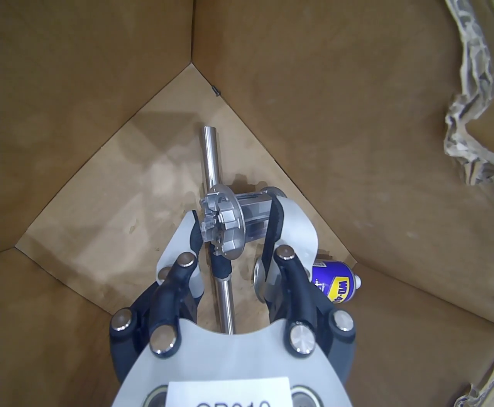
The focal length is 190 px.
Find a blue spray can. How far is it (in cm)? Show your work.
Position in the image: (333, 280)
Edge pixels: (318, 262), (352, 296)
Apparent size = sqrt((352 - 318)**2 + (296 - 262)**2) = 48 px
True size ~ 4.7 cm
Depth = focal length * true size / apparent size = 190 * 4.7 / 48 = 18.6 cm
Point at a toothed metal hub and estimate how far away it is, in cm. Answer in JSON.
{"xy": [225, 226], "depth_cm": 11.4}
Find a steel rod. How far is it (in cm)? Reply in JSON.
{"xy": [211, 153], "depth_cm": 15.9}
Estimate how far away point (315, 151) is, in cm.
13.1
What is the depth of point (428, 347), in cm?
13.8
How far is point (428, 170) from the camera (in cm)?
7.8
